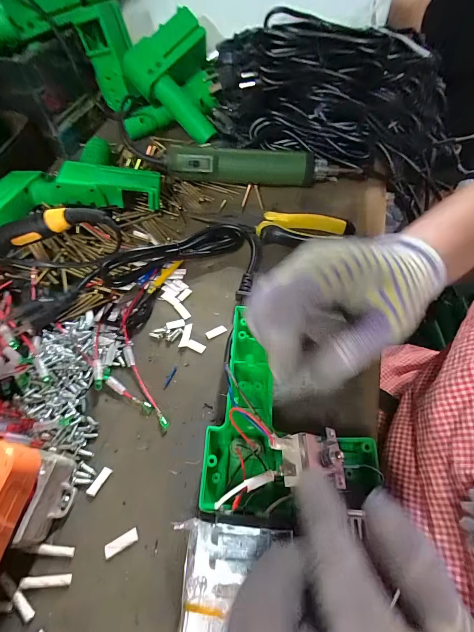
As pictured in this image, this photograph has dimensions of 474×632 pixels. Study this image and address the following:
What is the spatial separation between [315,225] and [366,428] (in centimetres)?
23.3

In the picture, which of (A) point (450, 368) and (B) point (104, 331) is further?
(B) point (104, 331)

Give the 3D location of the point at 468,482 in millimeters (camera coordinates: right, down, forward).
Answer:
(142, 102, 189)

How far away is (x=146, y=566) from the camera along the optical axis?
20.2cm

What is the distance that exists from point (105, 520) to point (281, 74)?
20.11 inches

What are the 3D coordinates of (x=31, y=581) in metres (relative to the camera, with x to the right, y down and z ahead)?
(-0.132, 0.171, 0.198)

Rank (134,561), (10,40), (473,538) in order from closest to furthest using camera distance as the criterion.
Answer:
1. (473,538)
2. (134,561)
3. (10,40)

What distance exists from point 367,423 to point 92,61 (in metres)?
0.56

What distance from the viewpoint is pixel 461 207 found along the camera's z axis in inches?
10.53

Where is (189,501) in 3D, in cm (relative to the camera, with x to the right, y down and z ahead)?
(-3.4, 13.3, 22.1)

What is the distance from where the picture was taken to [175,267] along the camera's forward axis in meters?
0.34

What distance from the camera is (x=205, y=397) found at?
26.3 centimetres

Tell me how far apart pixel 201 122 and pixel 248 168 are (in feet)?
0.38

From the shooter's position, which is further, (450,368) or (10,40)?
(10,40)

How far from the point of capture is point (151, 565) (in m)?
0.20

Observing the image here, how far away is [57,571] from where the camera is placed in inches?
7.94

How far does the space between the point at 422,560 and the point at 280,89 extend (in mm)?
490

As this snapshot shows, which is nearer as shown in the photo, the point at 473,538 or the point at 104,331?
the point at 473,538

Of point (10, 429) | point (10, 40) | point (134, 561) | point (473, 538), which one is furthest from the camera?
point (10, 40)

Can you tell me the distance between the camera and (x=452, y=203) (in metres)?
0.28

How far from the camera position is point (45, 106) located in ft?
1.32

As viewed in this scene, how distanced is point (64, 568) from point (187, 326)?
0.639ft

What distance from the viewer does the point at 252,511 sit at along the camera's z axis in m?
0.19
